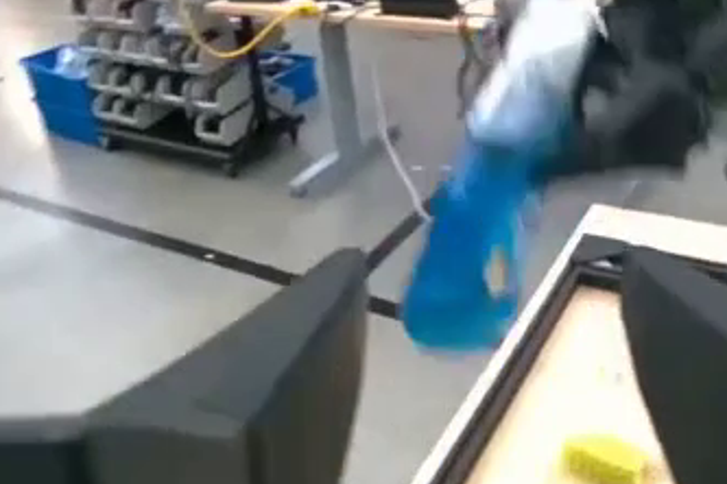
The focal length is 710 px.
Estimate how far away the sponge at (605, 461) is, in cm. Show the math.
Actual size ≈ 6.8 cm
Endpoints: (563, 447), (646, 475)
Size in pixels = √((646 − 563)² + (475 − 447)²) = 88 px
Distance from the camera = focal length × actual size ÷ size in pixels = 710 × 6.8 ÷ 88 = 54.9 cm
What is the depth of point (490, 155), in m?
0.300
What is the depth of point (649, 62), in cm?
33.7
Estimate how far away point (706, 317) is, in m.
0.079
